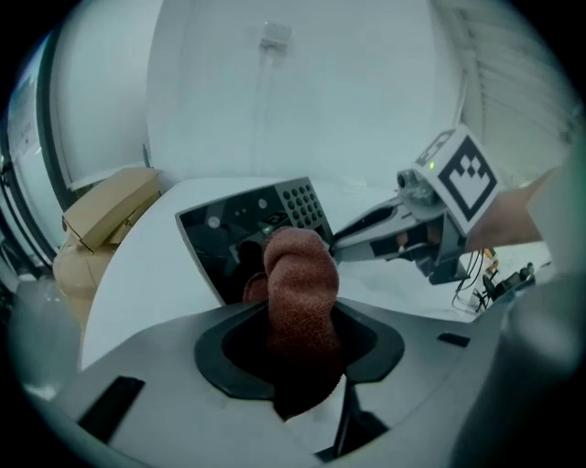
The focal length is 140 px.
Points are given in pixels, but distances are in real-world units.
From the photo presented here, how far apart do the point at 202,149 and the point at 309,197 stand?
43.5cm

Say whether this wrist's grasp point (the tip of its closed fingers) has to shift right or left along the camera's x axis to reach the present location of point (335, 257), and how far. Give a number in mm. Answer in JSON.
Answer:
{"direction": "right", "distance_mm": 43}

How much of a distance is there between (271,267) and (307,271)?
2.7 cm

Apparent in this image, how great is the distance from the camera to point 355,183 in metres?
0.470

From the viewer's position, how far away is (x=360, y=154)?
0.574m

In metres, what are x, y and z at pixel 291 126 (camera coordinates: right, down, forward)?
(-0.014, -0.377, 0.420)

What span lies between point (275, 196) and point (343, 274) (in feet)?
0.559

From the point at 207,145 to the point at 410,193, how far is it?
1.735 ft

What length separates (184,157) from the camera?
33.8cm

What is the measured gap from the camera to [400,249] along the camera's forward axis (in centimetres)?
12.1

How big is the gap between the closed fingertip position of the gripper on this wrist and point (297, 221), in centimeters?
7.3

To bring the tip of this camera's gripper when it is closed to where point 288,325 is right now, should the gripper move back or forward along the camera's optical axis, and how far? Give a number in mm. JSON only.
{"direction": "back", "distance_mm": 31}

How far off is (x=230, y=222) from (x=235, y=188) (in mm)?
336

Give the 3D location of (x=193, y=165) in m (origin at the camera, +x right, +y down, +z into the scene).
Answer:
(-0.339, -0.221, 0.372)

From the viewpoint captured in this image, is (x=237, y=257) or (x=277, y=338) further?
(x=237, y=257)

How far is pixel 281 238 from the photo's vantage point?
0.097m

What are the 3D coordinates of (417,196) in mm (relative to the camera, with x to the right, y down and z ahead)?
(121, -36, 108)

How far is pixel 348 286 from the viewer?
0.664 feet

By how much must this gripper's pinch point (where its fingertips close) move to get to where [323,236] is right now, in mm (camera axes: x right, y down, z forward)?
(27, -48, 59)

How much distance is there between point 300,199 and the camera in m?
0.152

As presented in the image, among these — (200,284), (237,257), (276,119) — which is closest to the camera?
(237,257)

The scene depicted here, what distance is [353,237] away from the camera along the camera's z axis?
0.505 ft

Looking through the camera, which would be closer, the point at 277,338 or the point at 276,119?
the point at 277,338

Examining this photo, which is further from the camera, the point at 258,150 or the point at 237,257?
the point at 258,150

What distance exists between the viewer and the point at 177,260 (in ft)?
0.570

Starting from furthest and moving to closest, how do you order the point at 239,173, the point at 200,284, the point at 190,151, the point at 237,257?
the point at 239,173 → the point at 190,151 → the point at 200,284 → the point at 237,257

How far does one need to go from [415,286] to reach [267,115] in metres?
0.616
